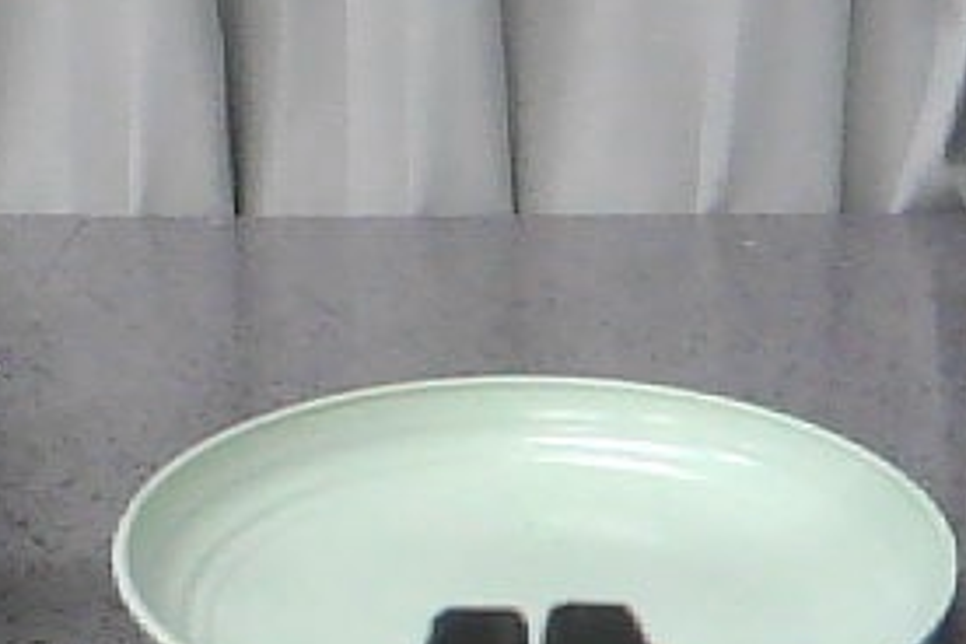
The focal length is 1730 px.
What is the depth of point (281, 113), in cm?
78.3
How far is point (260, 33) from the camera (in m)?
0.771
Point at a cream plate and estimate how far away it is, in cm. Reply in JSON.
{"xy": [285, 561], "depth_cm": 42.6}
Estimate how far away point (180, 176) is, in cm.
77.6
